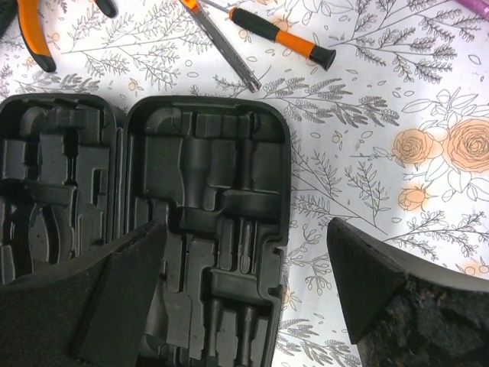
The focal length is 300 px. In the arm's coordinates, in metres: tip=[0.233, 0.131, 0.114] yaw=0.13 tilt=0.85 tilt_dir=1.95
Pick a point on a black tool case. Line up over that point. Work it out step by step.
Black tool case: at (201, 164)
Spot straight below the gripper: (277, 205)
Gap right in the image ≈ -0.067 m
Gap up in the image ≈ 0.032 m
Image right, in the arm's axes = (cos(yaw), sin(yaw)) = (cos(0.13), sin(0.13)) = (0.992, 0.130)
Image up, in the arm's axes = (-sin(yaw), cos(yaw)) = (-0.130, 0.992)
Move = gap right · image right + gap up · image up = -0.067 · (0.992, 0.130) + 0.032 · (-0.130, 0.992) = (-0.071, 0.023) m
Goal = tip + move = (0.233, 0.131) + (-0.071, 0.023) = (0.162, 0.154) m
Distance to move = √((-0.071)² + 0.023²) = 0.075 m
Lined up before the move (within 0.02 m)? 0.075 ≥ 0.02, so no
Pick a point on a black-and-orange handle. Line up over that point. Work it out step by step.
Black-and-orange handle: at (248, 21)
Spot straight below the gripper: (277, 205)
Gap right in the image ≈ -0.026 m
Gap up in the image ≈ 0.149 m
Image right, in the arm's axes = (cos(yaw), sin(yaw)) = (cos(0.13), sin(0.13)) = (0.992, 0.130)
Image up, in the arm's axes = (-sin(yaw), cos(yaw)) = (-0.130, 0.992)
Move = gap right · image right + gap up · image up = -0.026 · (0.992, 0.130) + 0.149 · (-0.130, 0.992) = (-0.045, 0.144) m
Goal = tip + move = (0.233, 0.131) + (-0.045, 0.144) = (0.188, 0.275) m
Distance to move = √((-0.045)² + 0.144²) = 0.151 m
Lined up before the move (within 0.02 m)? 0.151 ≥ 0.02, so no
